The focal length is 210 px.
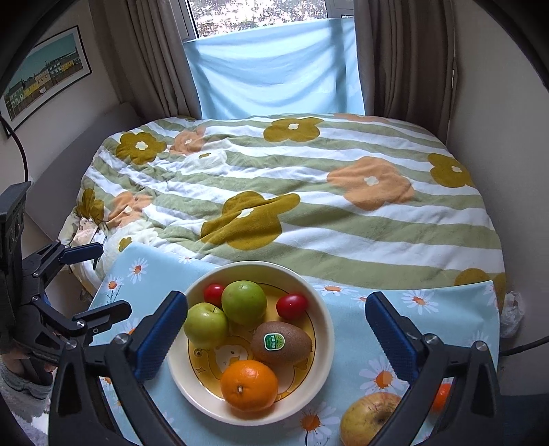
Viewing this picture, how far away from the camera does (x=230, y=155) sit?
829 mm

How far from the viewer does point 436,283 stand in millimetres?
376

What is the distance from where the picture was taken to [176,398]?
0.192 metres

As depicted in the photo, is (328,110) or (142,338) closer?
(142,338)

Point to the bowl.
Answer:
(252, 417)

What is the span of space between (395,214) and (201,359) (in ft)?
1.862

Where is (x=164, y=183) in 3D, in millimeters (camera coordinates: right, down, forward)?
(-504, -232, 849)

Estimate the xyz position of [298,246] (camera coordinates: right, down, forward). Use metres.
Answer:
(0.057, 0.031, 0.519)

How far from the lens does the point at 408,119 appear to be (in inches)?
35.76

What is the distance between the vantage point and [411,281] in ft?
1.310

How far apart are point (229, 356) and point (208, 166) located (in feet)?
2.542

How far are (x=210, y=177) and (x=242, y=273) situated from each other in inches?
24.37

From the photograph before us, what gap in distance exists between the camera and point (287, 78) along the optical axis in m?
1.048

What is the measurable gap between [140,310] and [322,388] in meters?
0.295

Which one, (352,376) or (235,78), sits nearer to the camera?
(352,376)

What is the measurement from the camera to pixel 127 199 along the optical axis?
2.621ft

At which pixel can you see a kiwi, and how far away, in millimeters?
(281,343), 190 millimeters

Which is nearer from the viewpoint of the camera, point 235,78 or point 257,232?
point 257,232

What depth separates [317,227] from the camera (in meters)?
0.541
